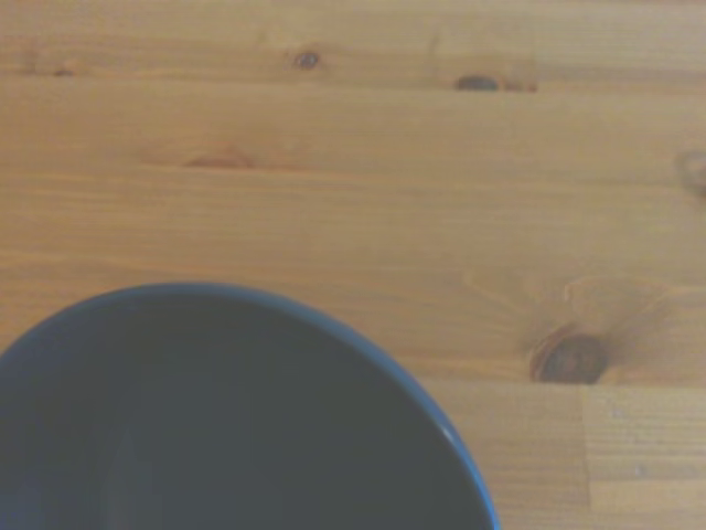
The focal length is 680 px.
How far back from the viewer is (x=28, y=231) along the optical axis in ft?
0.958

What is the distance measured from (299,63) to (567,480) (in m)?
0.217

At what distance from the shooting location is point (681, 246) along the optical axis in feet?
0.944

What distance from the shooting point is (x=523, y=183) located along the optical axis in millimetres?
300

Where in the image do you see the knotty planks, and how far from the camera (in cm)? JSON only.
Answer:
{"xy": [463, 199], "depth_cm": 29.7}

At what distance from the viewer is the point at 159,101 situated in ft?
1.040

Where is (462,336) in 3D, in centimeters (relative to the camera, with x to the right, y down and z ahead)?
(4.5, 2.7, 27.3)

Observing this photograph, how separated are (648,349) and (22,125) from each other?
0.287m

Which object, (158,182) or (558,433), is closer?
(558,433)

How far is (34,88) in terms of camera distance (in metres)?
0.319

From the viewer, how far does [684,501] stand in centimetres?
24.8

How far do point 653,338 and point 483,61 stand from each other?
14.8 centimetres

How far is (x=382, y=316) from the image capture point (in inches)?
10.90

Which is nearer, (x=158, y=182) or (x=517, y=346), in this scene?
(x=517, y=346)

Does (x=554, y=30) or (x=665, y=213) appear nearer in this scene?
(x=665, y=213)

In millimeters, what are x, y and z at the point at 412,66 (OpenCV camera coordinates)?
(29, -96, 323)

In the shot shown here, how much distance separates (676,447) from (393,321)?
11.6 cm

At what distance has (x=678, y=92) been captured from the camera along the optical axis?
0.319 meters
